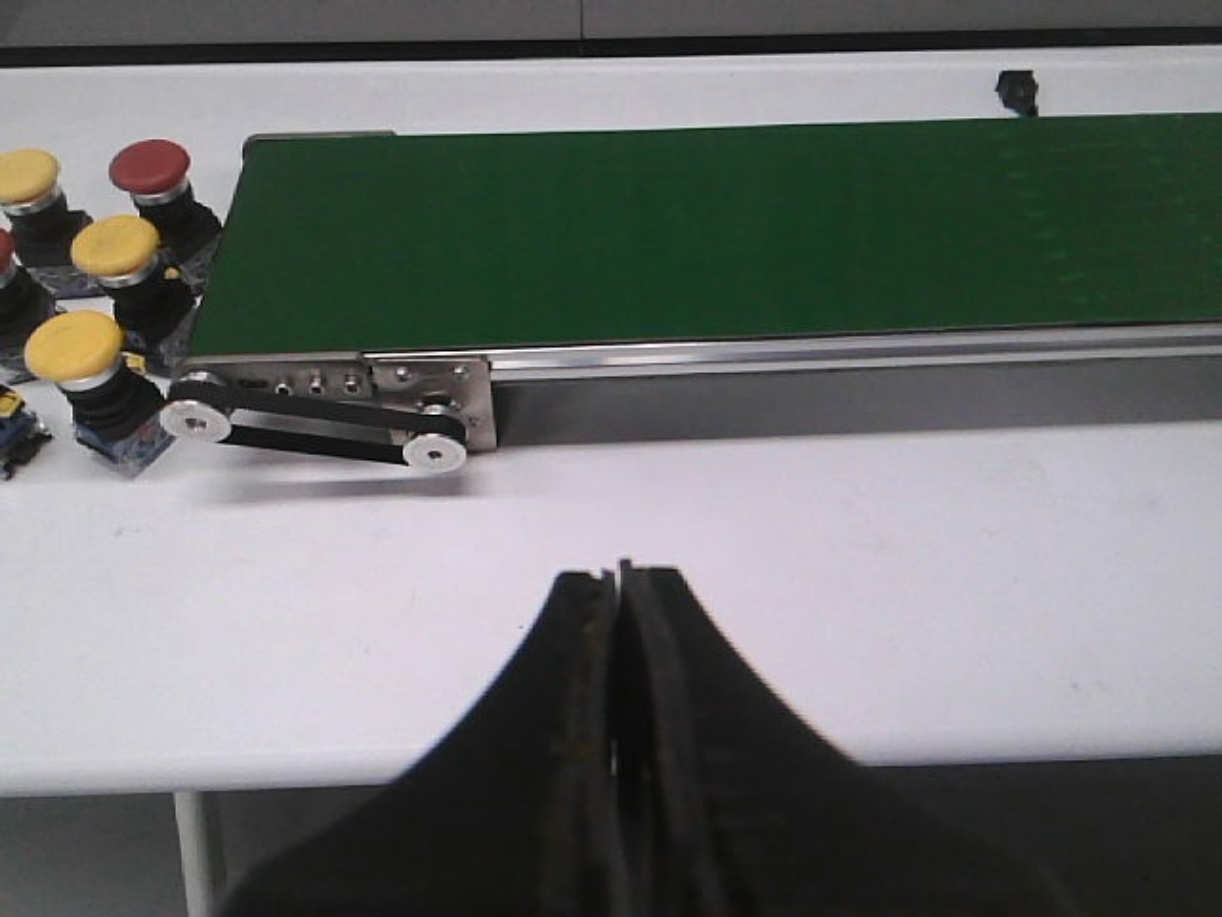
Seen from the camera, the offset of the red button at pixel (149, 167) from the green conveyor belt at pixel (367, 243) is 11.4 centimeters to the left, 4.2 centimeters up and 2.6 centimeters forward.
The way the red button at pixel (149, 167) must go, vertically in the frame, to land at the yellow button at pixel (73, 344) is down.
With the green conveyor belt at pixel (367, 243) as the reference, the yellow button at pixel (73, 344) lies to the left in the picture.
